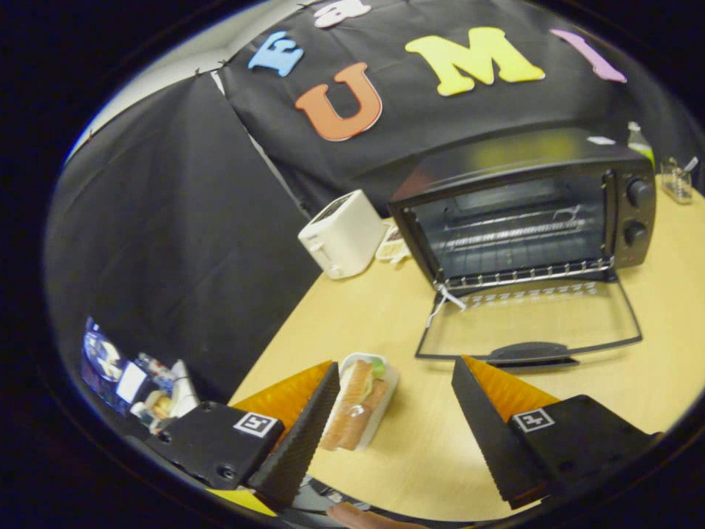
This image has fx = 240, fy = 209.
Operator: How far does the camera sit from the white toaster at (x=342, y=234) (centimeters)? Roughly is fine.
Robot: I'd estimate 50cm.
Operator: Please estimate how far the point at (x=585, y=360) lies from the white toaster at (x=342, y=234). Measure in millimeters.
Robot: approx 486mm
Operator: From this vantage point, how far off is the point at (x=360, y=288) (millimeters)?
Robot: It's 511mm away.
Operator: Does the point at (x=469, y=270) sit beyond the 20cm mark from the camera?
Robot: Yes
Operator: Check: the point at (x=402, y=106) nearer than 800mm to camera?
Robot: Yes
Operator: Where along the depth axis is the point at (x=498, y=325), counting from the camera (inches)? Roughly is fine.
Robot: 10in.
